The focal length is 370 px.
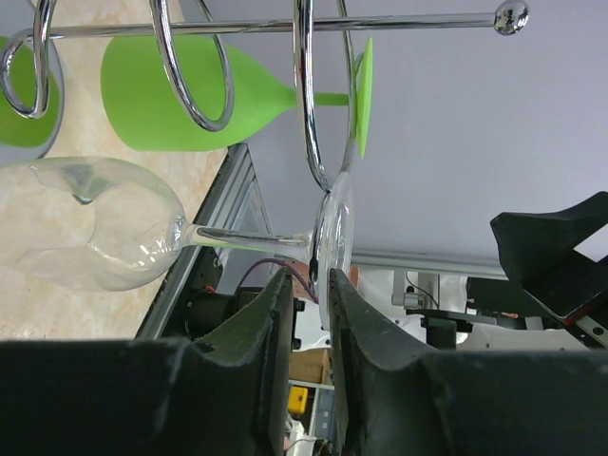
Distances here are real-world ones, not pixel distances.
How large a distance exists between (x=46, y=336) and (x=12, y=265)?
0.221 feet

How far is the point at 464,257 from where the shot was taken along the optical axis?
0.793 m

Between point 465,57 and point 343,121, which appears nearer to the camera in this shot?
point 465,57

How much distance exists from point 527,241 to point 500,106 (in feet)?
1.101

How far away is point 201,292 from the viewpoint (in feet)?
1.677

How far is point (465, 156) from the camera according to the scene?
59.7cm

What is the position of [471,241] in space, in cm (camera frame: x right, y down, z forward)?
(33.0, 2.7, 74.9)

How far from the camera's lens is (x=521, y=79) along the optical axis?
0.489m

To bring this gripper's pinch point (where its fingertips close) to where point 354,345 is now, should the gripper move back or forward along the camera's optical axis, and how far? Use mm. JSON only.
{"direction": "back", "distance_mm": 75}

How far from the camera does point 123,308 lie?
0.383m

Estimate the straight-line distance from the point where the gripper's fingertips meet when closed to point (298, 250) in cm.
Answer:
1.8

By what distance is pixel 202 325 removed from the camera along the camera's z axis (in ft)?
1.559

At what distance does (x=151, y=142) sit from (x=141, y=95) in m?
0.032

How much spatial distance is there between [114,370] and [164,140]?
24.6 centimetres

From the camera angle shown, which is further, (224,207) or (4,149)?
(224,207)

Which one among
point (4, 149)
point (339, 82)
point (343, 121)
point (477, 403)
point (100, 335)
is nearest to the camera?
point (477, 403)

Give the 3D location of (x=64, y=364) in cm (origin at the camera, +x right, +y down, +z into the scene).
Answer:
(-2.2, 1.2, 3.3)

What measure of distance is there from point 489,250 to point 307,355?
311.4cm

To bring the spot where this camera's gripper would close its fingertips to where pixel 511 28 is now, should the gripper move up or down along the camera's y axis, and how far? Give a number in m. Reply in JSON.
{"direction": "up", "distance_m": 0.102}

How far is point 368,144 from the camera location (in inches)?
24.27

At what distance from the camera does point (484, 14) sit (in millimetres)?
154

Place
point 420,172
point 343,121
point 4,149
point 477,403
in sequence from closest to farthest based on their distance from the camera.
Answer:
point 477,403 < point 4,149 < point 343,121 < point 420,172

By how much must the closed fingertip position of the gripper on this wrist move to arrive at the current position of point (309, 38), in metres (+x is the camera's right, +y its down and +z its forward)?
(-0.001, -0.072, -0.046)

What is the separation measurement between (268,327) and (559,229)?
26.4cm

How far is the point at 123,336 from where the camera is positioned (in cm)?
38.7

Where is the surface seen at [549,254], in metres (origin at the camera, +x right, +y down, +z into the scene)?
(0.182, 0.019, 0.278)
